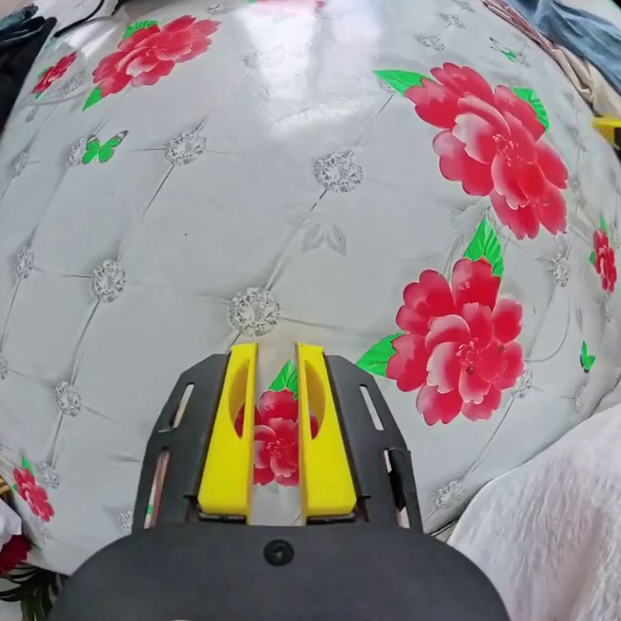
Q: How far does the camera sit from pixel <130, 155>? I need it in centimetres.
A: Somewhere near 17.7 cm.
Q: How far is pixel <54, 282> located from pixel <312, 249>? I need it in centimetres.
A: Looks like 22.7 cm.
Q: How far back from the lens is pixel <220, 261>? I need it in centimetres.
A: Around 17.8 cm.
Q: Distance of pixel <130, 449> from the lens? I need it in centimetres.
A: Roughly 16.3 cm from the viewpoint.
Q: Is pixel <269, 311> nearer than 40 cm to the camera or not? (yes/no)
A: Yes.
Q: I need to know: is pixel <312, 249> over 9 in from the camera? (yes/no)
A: No.
